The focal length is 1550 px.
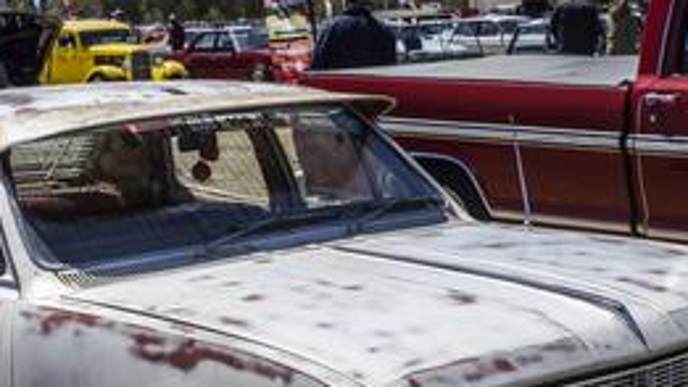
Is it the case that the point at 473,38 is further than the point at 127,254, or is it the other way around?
the point at 473,38

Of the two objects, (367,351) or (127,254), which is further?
(127,254)

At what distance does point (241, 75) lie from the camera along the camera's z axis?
2385 centimetres

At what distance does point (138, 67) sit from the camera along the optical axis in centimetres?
2529

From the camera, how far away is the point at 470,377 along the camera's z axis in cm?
355

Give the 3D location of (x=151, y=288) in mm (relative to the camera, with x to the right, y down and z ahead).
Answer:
(-529, 264, 4345)

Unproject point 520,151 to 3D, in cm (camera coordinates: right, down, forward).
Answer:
(97, -23, 850)

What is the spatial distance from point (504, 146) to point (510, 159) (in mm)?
80

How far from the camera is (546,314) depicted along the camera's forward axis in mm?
3875

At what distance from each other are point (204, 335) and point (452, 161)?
513 centimetres

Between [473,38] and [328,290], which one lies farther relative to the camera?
[473,38]

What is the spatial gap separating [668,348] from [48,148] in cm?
206

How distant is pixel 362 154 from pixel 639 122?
2.90 m

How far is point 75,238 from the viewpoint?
15.4 ft

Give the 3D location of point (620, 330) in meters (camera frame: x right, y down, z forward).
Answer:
(0.69, 0.34, 3.83)

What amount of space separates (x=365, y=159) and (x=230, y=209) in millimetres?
619

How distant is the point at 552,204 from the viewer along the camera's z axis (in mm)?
8427

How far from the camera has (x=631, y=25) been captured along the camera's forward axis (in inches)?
697

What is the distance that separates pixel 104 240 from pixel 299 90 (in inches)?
44.4

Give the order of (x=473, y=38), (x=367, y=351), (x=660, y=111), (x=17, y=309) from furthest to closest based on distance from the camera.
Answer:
(x=473, y=38) > (x=660, y=111) > (x=17, y=309) > (x=367, y=351)

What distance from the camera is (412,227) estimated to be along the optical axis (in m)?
5.13

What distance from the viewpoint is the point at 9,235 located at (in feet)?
15.2

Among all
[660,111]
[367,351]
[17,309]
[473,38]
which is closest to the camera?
[367,351]
